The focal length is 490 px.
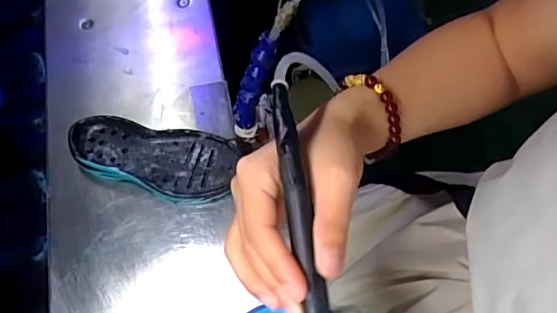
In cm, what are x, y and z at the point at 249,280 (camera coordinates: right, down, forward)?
(-1.6, 6.6, 26.3)

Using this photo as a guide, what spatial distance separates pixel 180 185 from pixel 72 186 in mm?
147

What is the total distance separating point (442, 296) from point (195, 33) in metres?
0.472

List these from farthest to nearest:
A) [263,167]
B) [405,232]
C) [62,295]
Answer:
[62,295]
[405,232]
[263,167]

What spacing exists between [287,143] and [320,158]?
0.067 ft

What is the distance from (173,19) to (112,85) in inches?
5.17

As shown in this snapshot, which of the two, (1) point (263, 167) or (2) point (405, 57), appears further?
(2) point (405, 57)

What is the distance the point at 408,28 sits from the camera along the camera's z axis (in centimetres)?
170.1

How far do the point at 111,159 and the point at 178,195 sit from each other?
0.312ft

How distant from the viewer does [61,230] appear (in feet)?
1.899

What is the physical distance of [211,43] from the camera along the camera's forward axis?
680 mm

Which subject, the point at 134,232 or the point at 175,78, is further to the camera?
the point at 175,78

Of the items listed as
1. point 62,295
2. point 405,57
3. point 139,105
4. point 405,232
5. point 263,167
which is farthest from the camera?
point 139,105

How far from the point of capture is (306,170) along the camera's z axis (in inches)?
10.27

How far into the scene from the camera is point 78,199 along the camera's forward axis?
597 millimetres

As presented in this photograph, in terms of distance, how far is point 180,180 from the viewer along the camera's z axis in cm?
57.4

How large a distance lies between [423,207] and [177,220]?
274 millimetres

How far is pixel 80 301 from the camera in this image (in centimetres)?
53.7

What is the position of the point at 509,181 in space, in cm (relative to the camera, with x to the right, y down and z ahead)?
(13.2, 1.4, 28.9)

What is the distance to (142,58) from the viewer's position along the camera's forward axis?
668 mm

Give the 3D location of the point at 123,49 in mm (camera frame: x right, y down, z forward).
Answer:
(-213, -146, 670)

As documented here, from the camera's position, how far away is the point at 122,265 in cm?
55.1

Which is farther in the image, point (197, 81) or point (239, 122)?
point (197, 81)
